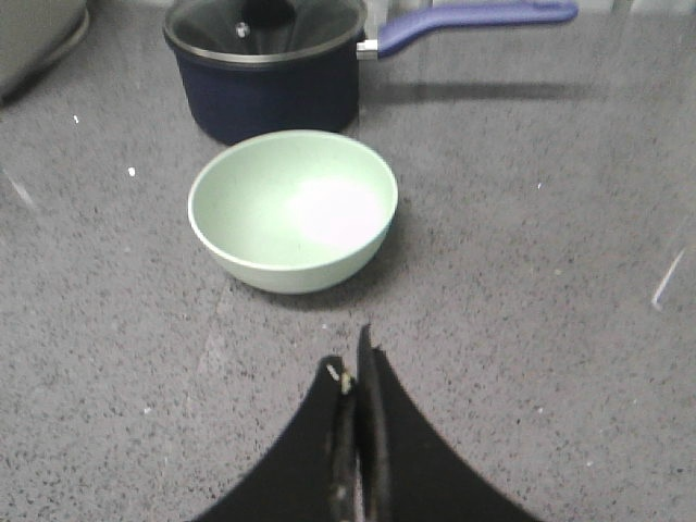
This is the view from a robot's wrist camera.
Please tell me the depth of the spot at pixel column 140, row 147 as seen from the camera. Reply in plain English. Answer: The spot at pixel column 140, row 147 sits 47.3 cm from the camera.
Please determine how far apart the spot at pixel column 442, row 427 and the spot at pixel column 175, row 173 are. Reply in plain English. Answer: The straight-line distance between the spot at pixel column 442, row 427 and the spot at pixel column 175, row 173 is 29.5 cm.
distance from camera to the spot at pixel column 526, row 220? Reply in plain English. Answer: The spot at pixel column 526, row 220 sits 40.1 cm from the camera.
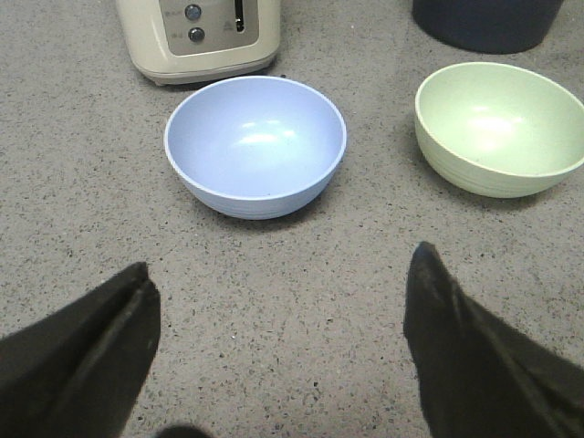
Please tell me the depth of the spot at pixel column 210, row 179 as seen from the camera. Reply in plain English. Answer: The spot at pixel column 210, row 179 sits 35.4 cm from the camera.
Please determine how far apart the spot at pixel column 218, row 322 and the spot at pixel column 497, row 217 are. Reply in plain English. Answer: The straight-line distance between the spot at pixel column 218, row 322 and the spot at pixel column 497, row 217 is 22.6 cm.
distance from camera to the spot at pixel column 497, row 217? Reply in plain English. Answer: The spot at pixel column 497, row 217 sits 35.0 cm from the camera.
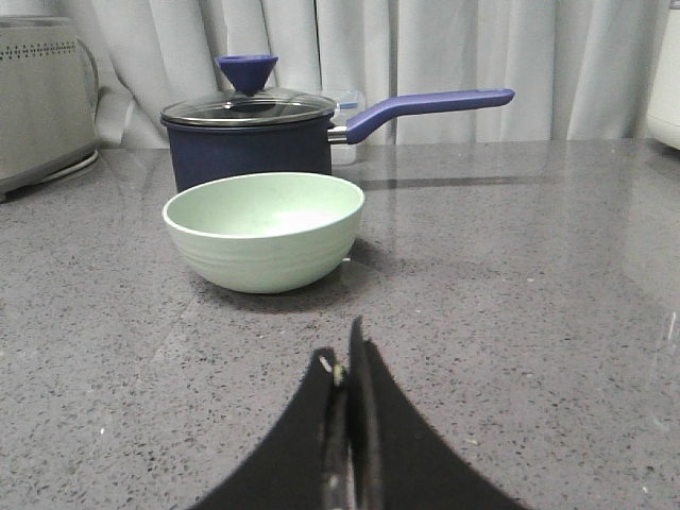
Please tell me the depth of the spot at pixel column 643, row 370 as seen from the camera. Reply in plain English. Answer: The spot at pixel column 643, row 370 sits 26.3 cm from the camera.
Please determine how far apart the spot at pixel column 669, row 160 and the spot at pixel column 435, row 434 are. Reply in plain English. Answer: The straight-line distance between the spot at pixel column 669, row 160 and the spot at pixel column 435, row 434 is 66.2 cm.
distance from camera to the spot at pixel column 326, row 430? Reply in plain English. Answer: The spot at pixel column 326, row 430 sits 8.0 cm from the camera.
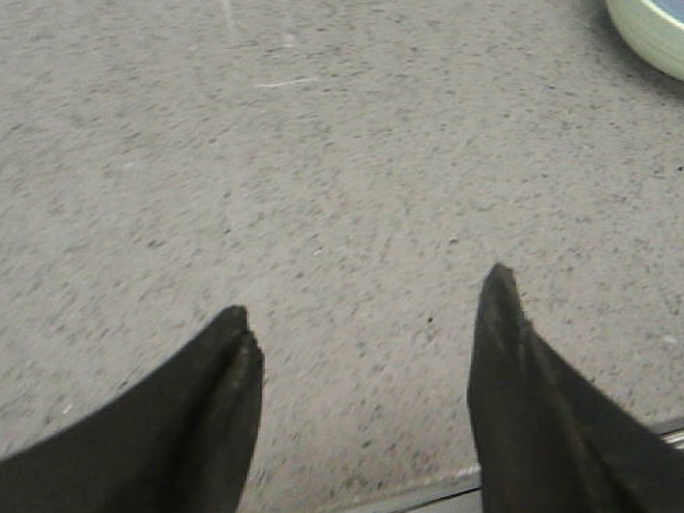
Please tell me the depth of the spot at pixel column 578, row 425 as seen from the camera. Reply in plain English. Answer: The spot at pixel column 578, row 425 sits 8.1 cm from the camera.
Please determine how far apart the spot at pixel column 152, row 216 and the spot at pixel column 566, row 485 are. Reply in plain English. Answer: The straight-line distance between the spot at pixel column 152, row 216 and the spot at pixel column 566, row 485 is 26.4 cm.
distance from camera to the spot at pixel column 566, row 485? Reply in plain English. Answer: The spot at pixel column 566, row 485 sits 8.1 cm from the camera.
